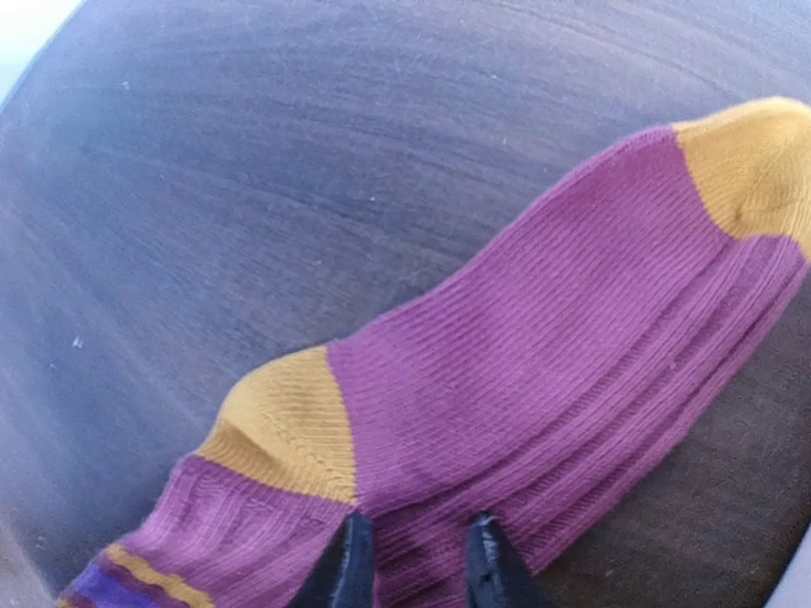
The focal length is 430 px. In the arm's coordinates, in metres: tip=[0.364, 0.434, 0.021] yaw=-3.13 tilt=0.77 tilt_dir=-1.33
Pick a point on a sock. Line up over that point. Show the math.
Sock: at (522, 392)
Going straight down, the gripper lands at: (420, 529)
Error right in the picture ≈ 0.025 m
Error up in the picture ≈ 0.033 m
Picture right, in the arm's axes = (cos(yaw), sin(yaw)) = (cos(-3.13), sin(-3.13)) = (-1.000, -0.012)
Picture up, in the arm's axes = (-sin(yaw), cos(yaw)) = (0.012, -1.000)
Move = error right · picture right + error up · picture up = 0.025 · (-1.000, -0.012) + 0.033 · (0.012, -1.000) = (-0.025, -0.033) m
New position = tip + move = (0.364, 0.434) + (-0.025, -0.033) = (0.339, 0.401) m
Length of the move = √((-0.025)² + (-0.033)²) = 0.041 m
Lined up before moving (within 0.02 m)? 0.041 ≥ 0.02, so no
